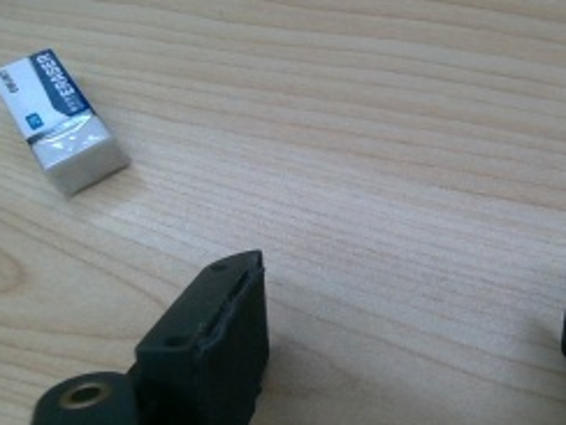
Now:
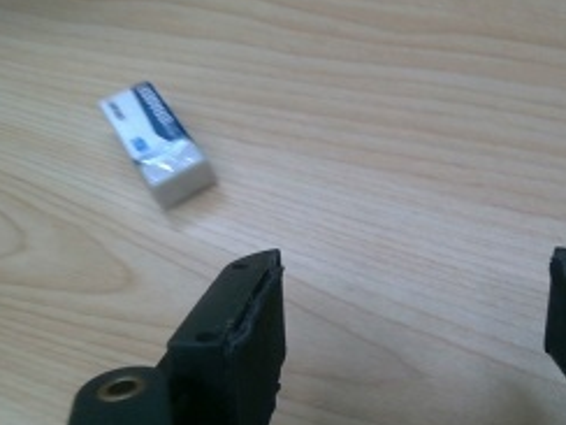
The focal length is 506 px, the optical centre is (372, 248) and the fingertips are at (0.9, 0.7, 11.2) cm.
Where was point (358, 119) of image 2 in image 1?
[293, 92]
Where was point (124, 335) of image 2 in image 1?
[10, 344]
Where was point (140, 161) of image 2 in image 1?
[33, 139]
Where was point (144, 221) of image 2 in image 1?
[43, 210]
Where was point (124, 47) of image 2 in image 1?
[29, 12]
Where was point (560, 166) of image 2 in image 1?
[515, 142]
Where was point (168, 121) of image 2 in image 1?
[69, 93]
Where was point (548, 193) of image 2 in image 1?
[502, 173]
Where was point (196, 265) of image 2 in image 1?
[101, 260]
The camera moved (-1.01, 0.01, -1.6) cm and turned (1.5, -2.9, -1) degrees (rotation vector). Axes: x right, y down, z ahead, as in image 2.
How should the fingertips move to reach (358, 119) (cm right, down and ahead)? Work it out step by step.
Same point in image 1: (293, 92)
Lens distortion: small
Corrected for the turn = (293, 92) rotated by (-1.5, 2.9, 1) degrees = (322, 106)
Parallax in x = 322 - 358 = -36 px
Pixels from centre = 322 - 372 = -50 px
Depth = (focal length * move right - pixels from centre * move ahead) / parallax = (506 * (-1.01) - (-50) * (-1.6)) / (-36) = (-511.06 - 80) / (-36) = -591.06 / (-36) = 16.4 cm
Right of the camera = (x - centre x) * depth / focal length = (358 - 372) * 16.4 / 506 = -0.5 cm
Down from the camera = (y - centre y) * depth / focal length = (119 - 248) * 16.4 / 506 = -4.2 cm
From the fingertips = (right, down, depth) - fingertips = (-0.5, -4.2, 16.4) - (0.9, 0.7, 11.2) = (-1.4, -4.9, 5.2) cm
Between the fingers? no
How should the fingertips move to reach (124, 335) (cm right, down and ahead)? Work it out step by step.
Same point in image 1: (10, 344)
Lens distortion: small
Corrected for the turn = (10, 344) rotated by (-1.5, 2.9, 1) degrees = (44, 348)
Parallax in x = 44 - 124 = -80 px
Pixels from centre = 44 - 372 = -328 px
Depth = (focal length * move right - pixels from centre * move ahead) / parallax = (506 * (-1.01) - (-328) * (-1.6)) / (-80) = (-511.06 - 524.8) / (-80) = -1035.86 / (-80) = 12.9 cm
Right of the camera = (x - centre x) * depth / focal length = (124 - 372) * 12.9 / 506 = -6.3 cm
Down from the camera = (y - centre y) * depth / focal length = (335 - 248) * 12.9 / 506 = 2.2 cm
From the fingertips = (right, down, depth) - fingertips = (-6.3, 2.2, 12.9) - (0.9, 0.7, 11.2) = (-7.2, 1.5, 1.7) cm
Between the fingers? no
